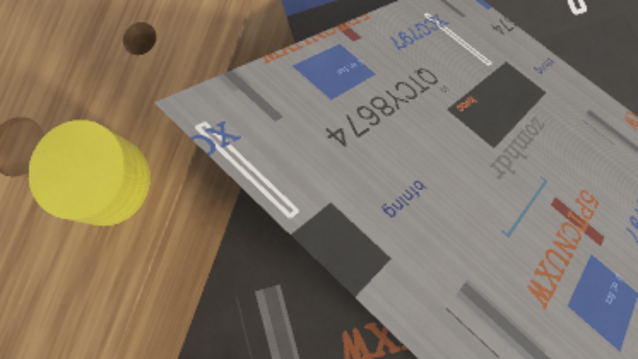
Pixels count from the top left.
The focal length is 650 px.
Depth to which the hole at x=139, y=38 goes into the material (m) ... 0.017
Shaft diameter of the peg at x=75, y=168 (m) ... 0.030
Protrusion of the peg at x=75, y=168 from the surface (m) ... 0.023
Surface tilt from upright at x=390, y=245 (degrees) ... 43
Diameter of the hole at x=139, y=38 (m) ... 0.012
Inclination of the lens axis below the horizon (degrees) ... 80
